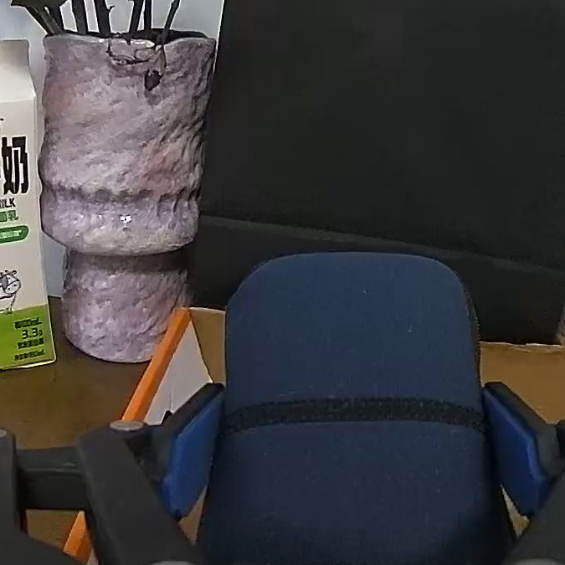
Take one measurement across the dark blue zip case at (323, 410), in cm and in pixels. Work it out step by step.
Physical span ≈ 6.0 cm
Edges: (221, 411), (484, 409)
Span in the image = √((484 − 221)² + (411 − 409)²) = 263 px
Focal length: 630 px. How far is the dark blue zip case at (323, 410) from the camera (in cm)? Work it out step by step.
Depth = focal length × physical span ÷ span in the image = 630 × 6.0 ÷ 263 = 14.4 cm
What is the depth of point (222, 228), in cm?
40.5
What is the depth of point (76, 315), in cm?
43.6
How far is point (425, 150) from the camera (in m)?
0.387
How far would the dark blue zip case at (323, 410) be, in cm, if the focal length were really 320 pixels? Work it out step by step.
Depth = focal length × physical span ÷ span in the image = 320 × 6.0 ÷ 263 = 7.3 cm
